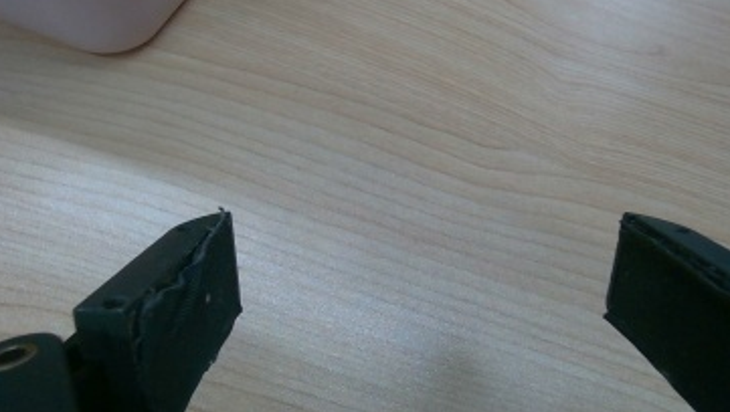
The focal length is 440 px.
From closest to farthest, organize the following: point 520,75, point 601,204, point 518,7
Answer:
point 601,204 < point 520,75 < point 518,7

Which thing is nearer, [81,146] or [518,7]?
[81,146]

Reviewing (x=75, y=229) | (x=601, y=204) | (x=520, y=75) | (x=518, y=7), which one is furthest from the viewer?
(x=518, y=7)

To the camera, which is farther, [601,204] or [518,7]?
[518,7]

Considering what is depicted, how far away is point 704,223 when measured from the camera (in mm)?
168

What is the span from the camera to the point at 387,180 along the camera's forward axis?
161 mm

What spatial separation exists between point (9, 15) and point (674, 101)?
10.78 inches

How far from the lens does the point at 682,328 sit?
7.2cm

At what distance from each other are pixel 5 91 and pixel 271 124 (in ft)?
0.311

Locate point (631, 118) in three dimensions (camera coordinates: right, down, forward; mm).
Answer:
(118, -39, 188)

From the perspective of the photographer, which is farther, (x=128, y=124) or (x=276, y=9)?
(x=276, y=9)

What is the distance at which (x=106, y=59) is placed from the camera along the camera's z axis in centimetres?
17.3

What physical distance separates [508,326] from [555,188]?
0.059 metres

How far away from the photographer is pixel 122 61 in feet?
0.570

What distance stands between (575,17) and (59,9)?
0.220 metres

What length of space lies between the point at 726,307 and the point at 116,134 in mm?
176

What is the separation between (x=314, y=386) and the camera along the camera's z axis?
0.421 feet

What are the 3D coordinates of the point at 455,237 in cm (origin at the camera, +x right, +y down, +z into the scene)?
(3.2, 1.1, 15.4)

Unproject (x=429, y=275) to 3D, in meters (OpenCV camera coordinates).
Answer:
(0.022, 0.023, 0.147)

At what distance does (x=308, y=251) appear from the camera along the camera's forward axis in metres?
0.146

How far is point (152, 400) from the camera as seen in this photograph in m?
0.064

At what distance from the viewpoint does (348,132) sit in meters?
0.169

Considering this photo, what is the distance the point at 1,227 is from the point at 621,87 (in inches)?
9.63
